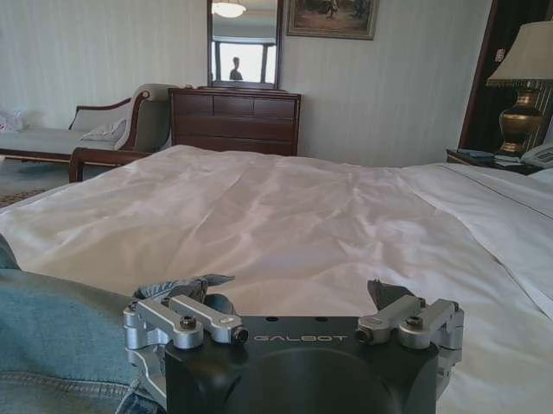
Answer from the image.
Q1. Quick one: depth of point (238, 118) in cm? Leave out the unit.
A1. 298

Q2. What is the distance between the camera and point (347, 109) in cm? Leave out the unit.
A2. 333

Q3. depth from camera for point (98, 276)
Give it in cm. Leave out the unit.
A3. 54

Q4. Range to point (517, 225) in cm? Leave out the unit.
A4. 69

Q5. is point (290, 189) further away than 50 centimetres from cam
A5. yes

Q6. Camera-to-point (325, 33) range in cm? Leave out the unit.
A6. 312

